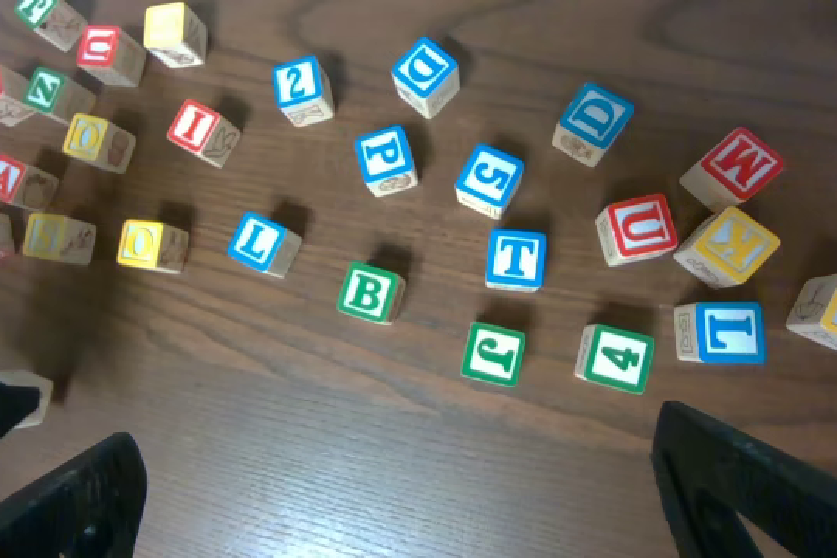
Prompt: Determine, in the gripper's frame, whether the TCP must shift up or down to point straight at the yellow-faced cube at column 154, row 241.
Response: Move the gripper down.

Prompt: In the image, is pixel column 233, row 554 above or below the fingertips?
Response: In the image, pixel column 233, row 554 is below the fingertips.

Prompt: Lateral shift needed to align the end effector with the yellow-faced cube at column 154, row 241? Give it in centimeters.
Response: Maybe 14.8 cm left.

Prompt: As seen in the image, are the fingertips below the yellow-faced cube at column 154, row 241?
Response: Yes.

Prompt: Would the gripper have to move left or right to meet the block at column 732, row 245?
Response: Pretty sure it's right.

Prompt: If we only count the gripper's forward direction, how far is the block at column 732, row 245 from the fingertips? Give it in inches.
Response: The block at column 732, row 245 is 6.6 in ahead.

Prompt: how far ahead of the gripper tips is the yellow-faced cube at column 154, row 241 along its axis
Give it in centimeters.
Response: Estimated 23.0 cm.

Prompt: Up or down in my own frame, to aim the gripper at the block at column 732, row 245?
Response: It's down.

